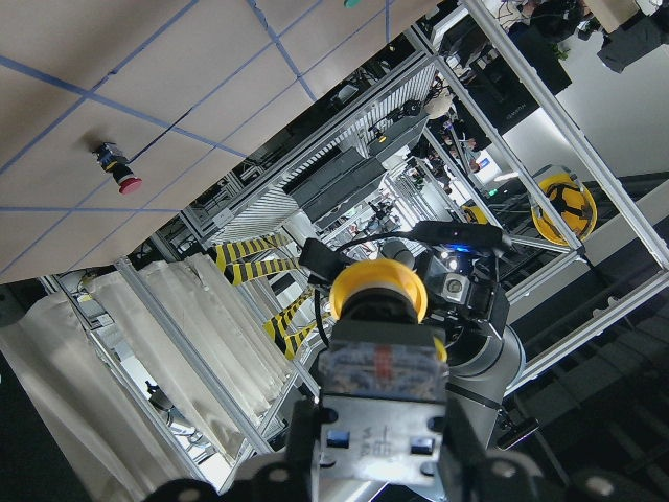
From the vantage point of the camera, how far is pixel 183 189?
1.214 meters

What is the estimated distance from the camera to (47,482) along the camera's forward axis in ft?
4.907

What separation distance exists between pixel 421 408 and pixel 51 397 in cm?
229.6

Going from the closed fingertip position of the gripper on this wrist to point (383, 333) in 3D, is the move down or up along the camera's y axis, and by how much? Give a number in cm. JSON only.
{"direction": "up", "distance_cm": 3.3}

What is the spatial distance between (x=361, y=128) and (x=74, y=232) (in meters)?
1.347

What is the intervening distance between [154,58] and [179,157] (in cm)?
37.8

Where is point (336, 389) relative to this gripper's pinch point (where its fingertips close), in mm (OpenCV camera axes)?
(-13, -19, -25)

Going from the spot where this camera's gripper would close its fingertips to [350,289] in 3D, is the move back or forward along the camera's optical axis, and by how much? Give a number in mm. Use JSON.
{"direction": "forward", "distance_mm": 27}

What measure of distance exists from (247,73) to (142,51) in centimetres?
27.6

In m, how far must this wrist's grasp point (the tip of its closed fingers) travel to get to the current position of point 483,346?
0.284

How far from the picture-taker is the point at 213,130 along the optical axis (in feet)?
3.283

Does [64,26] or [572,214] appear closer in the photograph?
[64,26]

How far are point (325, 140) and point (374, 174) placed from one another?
0.918 ft

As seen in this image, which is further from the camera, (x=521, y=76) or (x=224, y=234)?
(x=224, y=234)

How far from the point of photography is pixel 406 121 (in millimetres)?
2389

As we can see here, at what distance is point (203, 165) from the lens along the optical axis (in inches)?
45.45

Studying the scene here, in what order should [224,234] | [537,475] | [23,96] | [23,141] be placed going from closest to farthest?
[537,475] < [23,96] < [23,141] < [224,234]

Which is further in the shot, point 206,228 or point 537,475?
point 206,228

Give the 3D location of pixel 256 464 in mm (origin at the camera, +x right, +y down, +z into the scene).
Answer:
(-20, 53, 121)

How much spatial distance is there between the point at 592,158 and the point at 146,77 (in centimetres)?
104.3

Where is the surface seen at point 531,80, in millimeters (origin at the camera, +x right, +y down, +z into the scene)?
(484, -432, 1208)

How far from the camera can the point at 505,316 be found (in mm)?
341

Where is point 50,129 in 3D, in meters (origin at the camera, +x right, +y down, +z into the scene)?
(-0.373, -0.161, 0.630)

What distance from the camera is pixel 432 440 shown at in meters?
0.134

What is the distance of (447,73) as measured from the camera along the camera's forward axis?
1.858m

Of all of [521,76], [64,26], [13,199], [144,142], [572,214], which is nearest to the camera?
[64,26]

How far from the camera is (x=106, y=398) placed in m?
2.187
